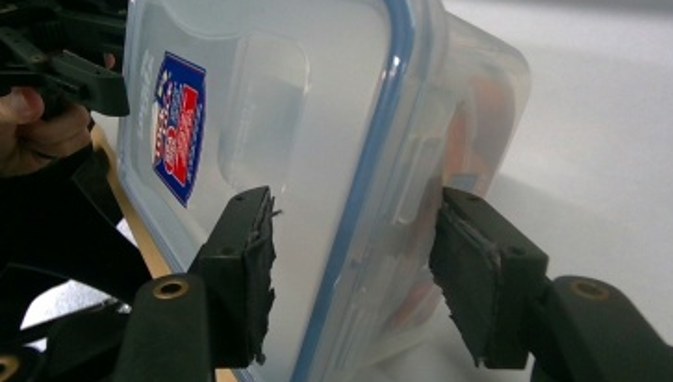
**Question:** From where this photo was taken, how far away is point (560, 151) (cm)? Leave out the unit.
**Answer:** 16.3

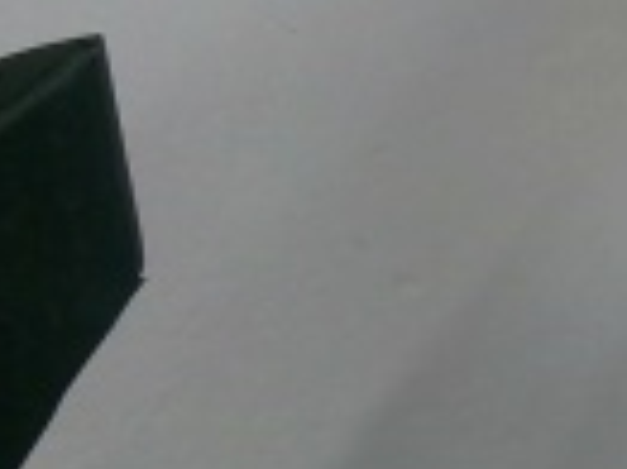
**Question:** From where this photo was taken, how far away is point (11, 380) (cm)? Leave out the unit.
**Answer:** 8.3

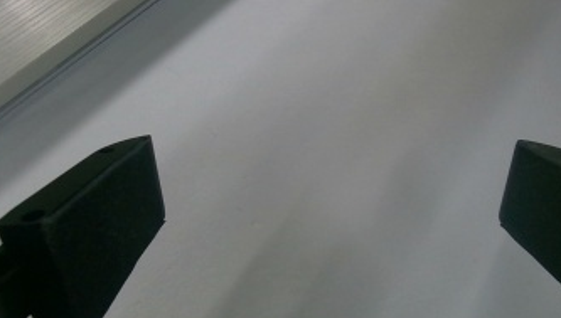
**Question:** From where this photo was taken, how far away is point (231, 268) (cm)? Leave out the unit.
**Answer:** 14.0

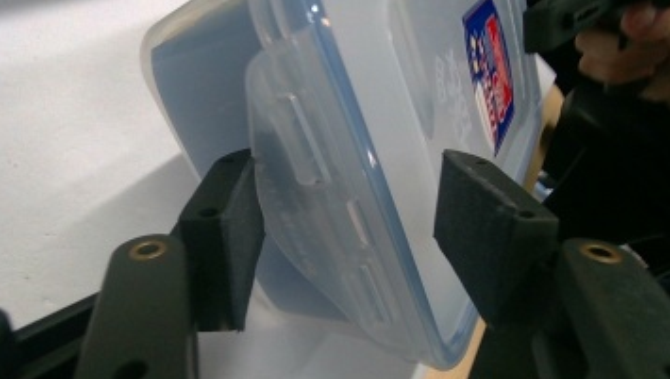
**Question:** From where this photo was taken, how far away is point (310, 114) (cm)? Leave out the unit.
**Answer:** 9.6

